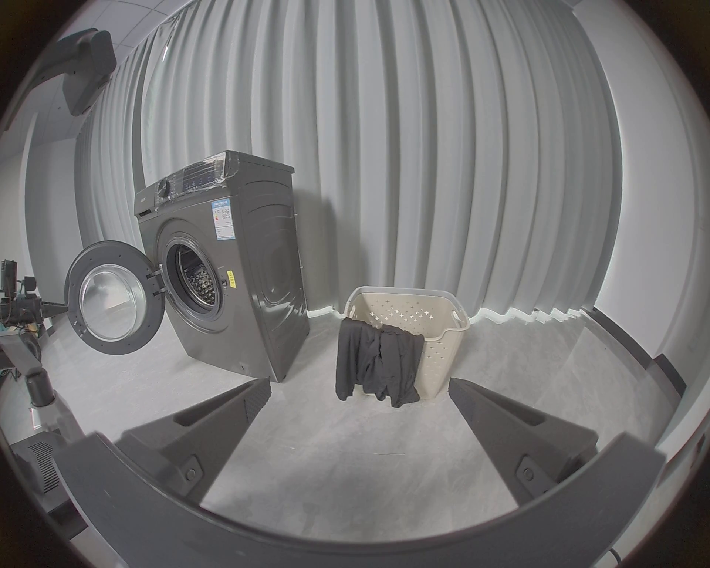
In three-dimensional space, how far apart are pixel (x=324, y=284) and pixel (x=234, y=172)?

0.840 metres

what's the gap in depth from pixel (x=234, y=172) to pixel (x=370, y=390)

0.148 metres

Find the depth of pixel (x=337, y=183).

0.865 metres

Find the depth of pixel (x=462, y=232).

0.918 metres

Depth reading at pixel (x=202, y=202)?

0.428 metres

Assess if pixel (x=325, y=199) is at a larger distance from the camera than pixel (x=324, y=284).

no

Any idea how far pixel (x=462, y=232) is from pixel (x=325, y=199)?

0.744 metres

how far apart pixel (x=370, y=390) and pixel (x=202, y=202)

0.750 metres

